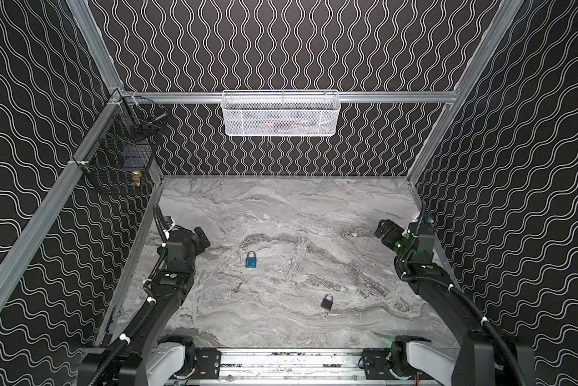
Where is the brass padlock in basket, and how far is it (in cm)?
(136, 174), 82.5 cm
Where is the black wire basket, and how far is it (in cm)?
(126, 137), 101.2 cm
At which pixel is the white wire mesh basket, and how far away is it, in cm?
(313, 116), 95.9 cm
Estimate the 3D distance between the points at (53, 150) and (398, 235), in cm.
94.9
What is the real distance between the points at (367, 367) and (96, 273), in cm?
85.4
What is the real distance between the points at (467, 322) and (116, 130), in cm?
111.8
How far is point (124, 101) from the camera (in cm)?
92.8
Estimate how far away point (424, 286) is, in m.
0.591
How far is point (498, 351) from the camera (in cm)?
44.0
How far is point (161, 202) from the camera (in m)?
1.147
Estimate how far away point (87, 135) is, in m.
0.787
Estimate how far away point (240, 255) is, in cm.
97.6
